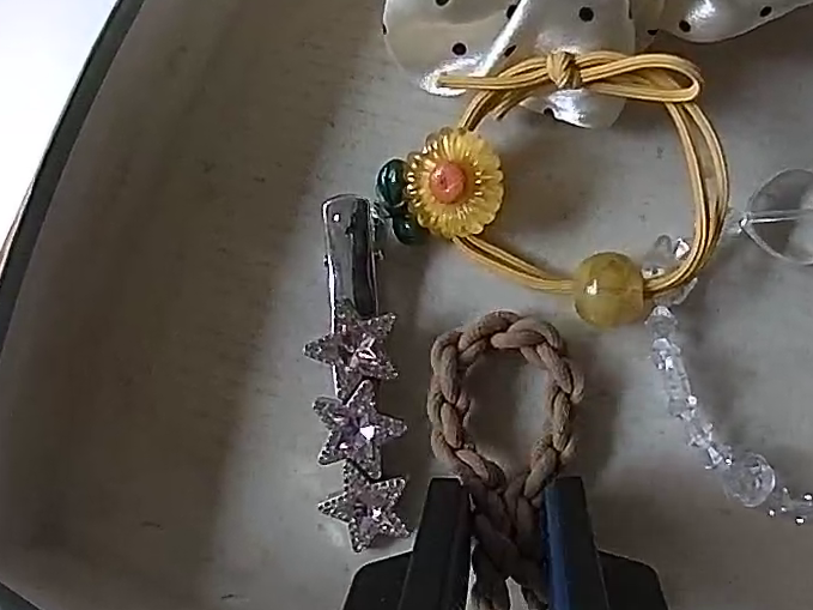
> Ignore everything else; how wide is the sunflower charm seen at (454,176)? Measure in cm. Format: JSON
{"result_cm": 1.7}
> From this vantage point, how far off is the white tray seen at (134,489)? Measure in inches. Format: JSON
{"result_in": 5.0}
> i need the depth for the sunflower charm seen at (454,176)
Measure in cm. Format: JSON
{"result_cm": 12.5}
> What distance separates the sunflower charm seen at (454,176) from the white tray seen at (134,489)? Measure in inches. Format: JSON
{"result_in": 3.4}
